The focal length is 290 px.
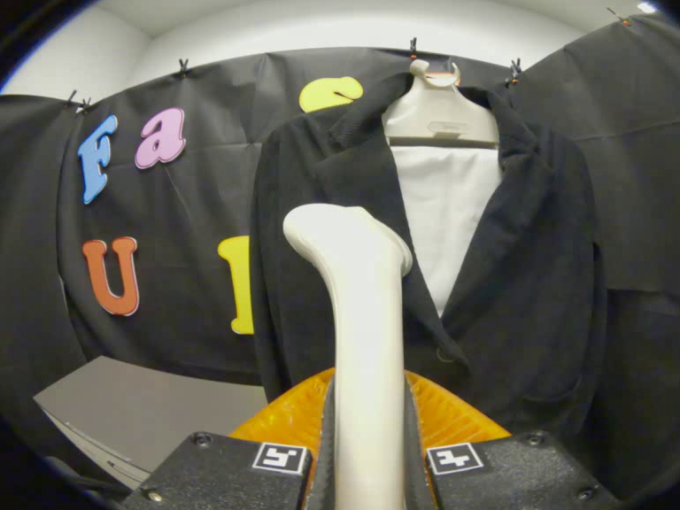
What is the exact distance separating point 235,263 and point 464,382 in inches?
25.16

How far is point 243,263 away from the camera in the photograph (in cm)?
72.4

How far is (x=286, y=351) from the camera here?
0.890 ft

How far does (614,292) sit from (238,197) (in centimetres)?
94.1

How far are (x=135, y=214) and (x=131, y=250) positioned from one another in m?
0.12

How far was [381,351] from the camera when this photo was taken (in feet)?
0.37

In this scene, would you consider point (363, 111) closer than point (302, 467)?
No

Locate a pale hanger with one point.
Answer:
(440, 118)

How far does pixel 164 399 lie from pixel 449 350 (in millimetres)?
497

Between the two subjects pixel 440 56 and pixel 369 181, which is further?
pixel 440 56

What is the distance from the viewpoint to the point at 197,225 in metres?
0.71

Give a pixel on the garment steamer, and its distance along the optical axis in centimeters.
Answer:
[359, 360], 11.1 centimeters

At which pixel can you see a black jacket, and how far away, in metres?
(535, 273), 0.235 metres

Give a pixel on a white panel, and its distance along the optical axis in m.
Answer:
(444, 210), 0.259 m

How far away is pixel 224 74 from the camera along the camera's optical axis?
0.67 m

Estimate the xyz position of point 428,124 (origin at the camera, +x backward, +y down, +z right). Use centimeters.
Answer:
(-27.2, -16.6, 9.3)

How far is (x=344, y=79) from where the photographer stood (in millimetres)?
702

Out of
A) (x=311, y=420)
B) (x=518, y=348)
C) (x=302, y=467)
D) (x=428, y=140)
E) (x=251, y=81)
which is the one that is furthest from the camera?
(x=251, y=81)

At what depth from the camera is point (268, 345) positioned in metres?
0.29

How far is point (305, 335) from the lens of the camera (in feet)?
0.87

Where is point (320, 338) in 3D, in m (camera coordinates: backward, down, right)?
(-0.262, 0.091, -0.020)
